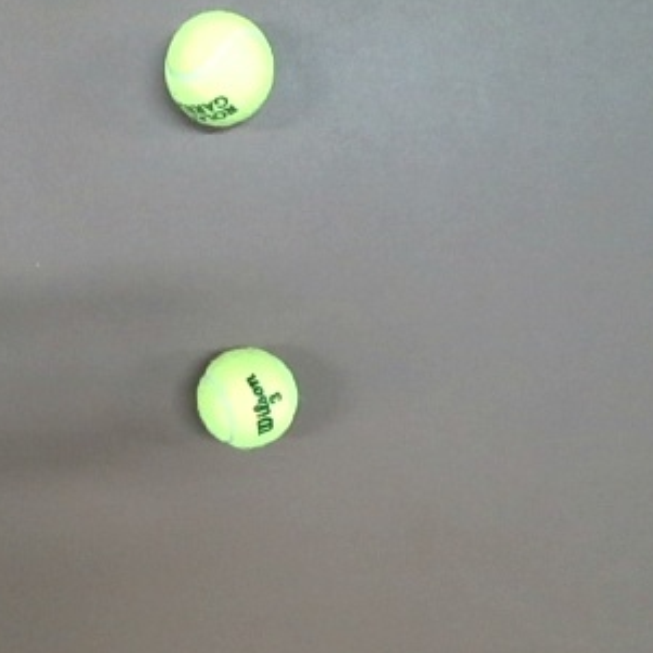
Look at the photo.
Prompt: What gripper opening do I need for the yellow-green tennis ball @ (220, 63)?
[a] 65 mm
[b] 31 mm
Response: a

